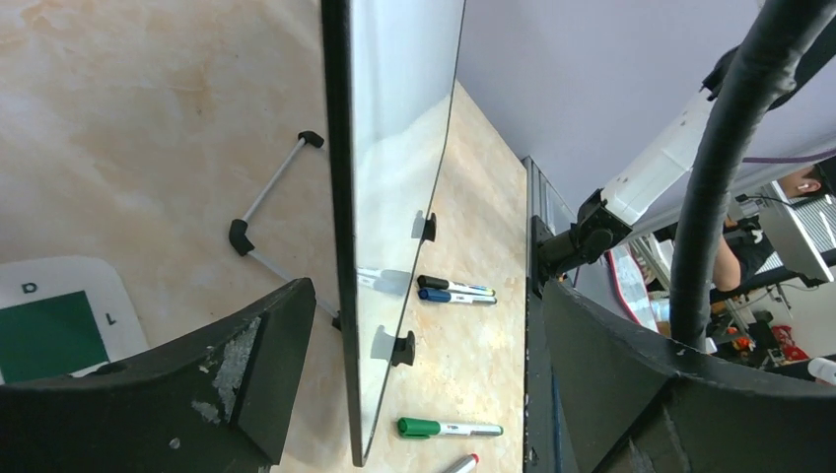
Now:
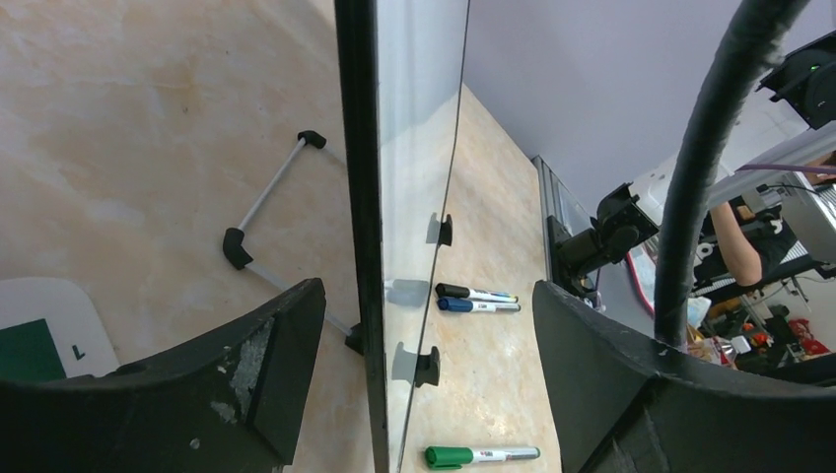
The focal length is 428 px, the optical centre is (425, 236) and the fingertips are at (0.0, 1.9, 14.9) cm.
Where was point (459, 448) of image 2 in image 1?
[429, 421]
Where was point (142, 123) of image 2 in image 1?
[162, 123]
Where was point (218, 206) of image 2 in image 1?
[225, 199]
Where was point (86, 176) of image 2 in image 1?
[115, 171]
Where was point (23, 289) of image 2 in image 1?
[66, 265]
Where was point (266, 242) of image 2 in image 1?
[267, 233]
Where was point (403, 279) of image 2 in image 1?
[390, 270]
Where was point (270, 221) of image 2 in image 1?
[271, 213]
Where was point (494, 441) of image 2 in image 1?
[461, 418]
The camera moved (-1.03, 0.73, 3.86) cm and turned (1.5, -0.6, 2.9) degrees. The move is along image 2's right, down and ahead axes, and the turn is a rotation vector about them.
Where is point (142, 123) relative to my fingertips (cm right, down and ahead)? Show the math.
Match in image 1: (162, 123)
Lens distortion: small
With the camera's turn undone = (162, 123) rotated by (-1.5, 0.6, -2.9) degrees = (165, 149)
Shift in y = 149 - 123 = 26 px
Pixels from centre = 149 - 236 = -87 px
Depth = (focal length × move down - pixels from centre × move ahead) / shift = (428 × 0.73 - (-87) × 3.86) / 26 = (312.44 - (-335.82)) / 26 = 648.26 / 26 = 24.9 cm
Right of the camera ≈ -16.7 cm
Down from the camera ≈ -6.7 cm
From the fingertips = (right, down, depth) - fingertips = (-16.7, -6.7, 24.9) - (0.0, 1.9, 14.9) = (-16.7, -8.6, 10.0) cm
Between the fingers? no
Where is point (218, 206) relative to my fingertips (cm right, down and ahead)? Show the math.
Match in image 1: (225, 199)
Lens distortion: small
With the camera's turn undone = (225, 199) rotated by (-1.5, 0.6, -2.9) degrees = (229, 220)
Shift in y = 220 - 206 = 14 px
Pixels from centre = 220 - 236 = -16 px
Depth = (focal length × move down - pixels from centre × move ahead) / shift = (428 × 0.73 - (-16) × 3.86) / 14 = (312.44 - (-61.76)) / 14 = 374.2 / 14 = 26.7 cm
Right of the camera = (x - centre x) × depth / focal length = (218 - 425) × 26.7 / 428 = -12.9 cm
Down from the camera = (y - centre y) × depth / focal length = (206 - 236) × 26.7 / 428 = -1.9 cm
From the fingertips = (right, down, depth) - fingertips = (-12.9, -1.9, 26.7) - (0.0, 1.9, 14.9) = (-12.9, -3.8, 11.8) cm
Between the fingers? no
